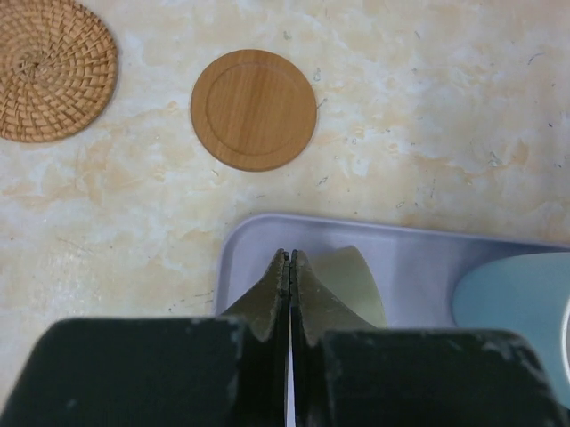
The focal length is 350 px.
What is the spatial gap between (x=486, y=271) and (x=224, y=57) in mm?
231

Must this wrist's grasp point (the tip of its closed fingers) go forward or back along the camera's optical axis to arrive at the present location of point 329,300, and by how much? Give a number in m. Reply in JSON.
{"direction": "back", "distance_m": 0.056}

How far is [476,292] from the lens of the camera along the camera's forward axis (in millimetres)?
223

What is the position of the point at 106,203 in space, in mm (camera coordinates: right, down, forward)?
(-124, -7, 235)

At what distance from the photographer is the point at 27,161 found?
23.1 centimetres

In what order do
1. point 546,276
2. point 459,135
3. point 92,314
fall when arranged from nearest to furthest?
point 546,276 → point 92,314 → point 459,135

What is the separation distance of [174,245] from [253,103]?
0.11 meters

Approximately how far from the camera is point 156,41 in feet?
0.82

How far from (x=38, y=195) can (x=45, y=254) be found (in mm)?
40

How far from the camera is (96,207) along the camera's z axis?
23.4cm

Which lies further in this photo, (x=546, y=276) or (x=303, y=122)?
(x=303, y=122)

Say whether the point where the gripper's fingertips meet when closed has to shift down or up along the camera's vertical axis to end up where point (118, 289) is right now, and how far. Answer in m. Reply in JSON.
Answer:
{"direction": "down", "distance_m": 0.031}

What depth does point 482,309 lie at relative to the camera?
21.1 centimetres

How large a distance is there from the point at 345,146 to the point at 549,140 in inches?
6.81

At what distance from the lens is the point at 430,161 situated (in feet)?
0.88

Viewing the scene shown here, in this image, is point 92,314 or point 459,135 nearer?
point 92,314

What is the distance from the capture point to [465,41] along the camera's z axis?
28.2cm

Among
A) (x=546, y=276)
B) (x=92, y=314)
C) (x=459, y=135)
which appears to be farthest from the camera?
(x=459, y=135)

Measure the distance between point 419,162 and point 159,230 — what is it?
0.646ft

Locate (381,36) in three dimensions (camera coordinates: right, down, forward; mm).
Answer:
(73, -141, 273)

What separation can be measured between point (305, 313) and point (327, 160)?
0.613 feet

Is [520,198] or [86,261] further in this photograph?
[520,198]

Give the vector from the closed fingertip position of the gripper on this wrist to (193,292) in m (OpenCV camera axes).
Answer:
(-0.066, 0.034, 0.087)

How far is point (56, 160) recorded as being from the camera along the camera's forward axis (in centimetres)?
23.4

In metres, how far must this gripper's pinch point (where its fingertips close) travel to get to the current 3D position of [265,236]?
0.10

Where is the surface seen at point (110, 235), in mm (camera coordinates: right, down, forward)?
(-121, 14, 234)

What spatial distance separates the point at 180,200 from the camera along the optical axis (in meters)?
0.24
